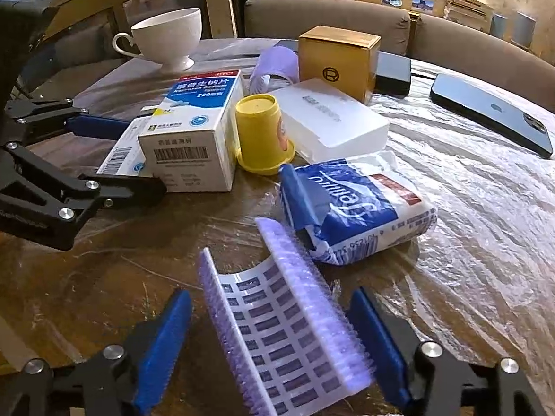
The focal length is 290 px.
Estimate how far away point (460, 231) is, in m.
0.14
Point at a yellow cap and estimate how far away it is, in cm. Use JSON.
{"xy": [260, 131], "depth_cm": 15.6}
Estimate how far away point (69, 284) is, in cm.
13.7
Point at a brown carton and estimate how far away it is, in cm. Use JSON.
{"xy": [339, 56], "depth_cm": 19.3}
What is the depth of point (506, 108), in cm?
21.9
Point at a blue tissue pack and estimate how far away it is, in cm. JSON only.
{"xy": [358, 207], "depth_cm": 12.1}
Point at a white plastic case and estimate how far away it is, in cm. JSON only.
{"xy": [329, 117], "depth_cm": 17.2}
